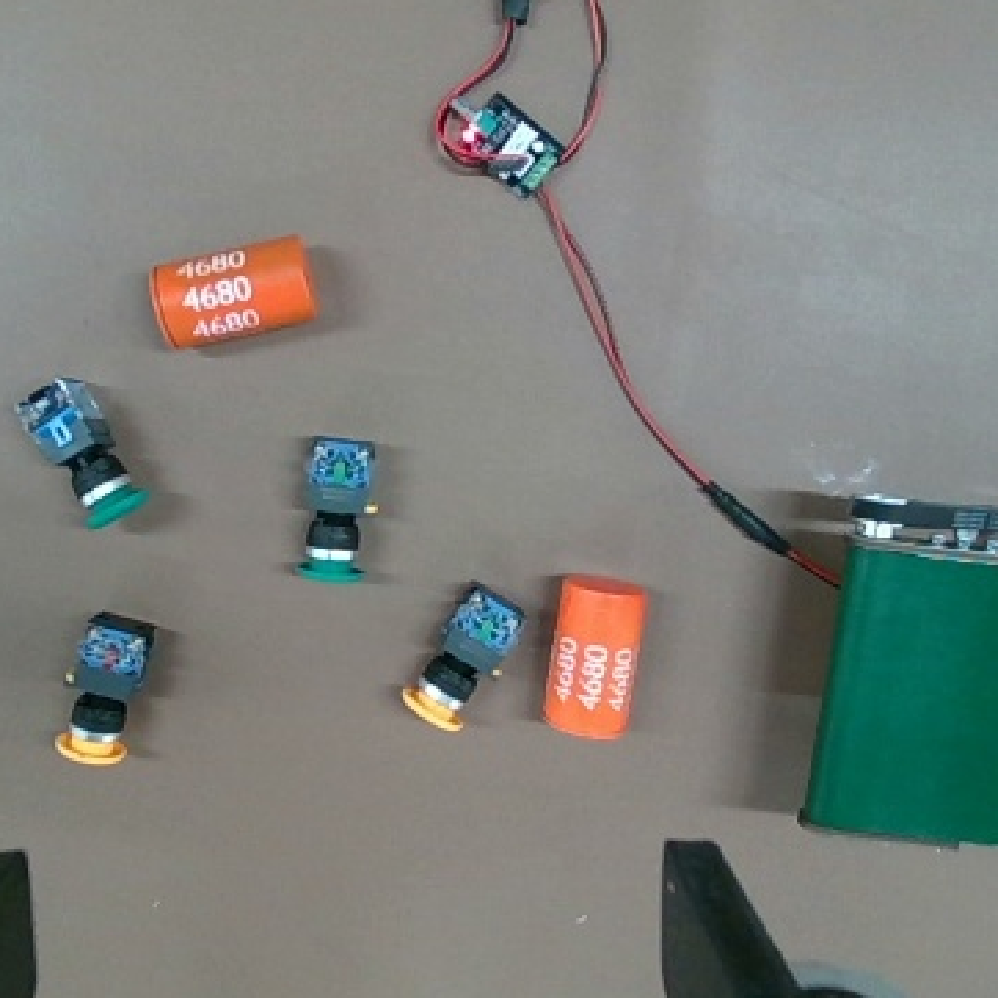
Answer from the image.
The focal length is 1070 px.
Should the orange cylinder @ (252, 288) be moved right or left so that it lands in the horizontal middle of the photo? -> right
Suppose the fingers open to 60mm. Is the orange cylinder too wide to slip between them? Return a boolean. -> false
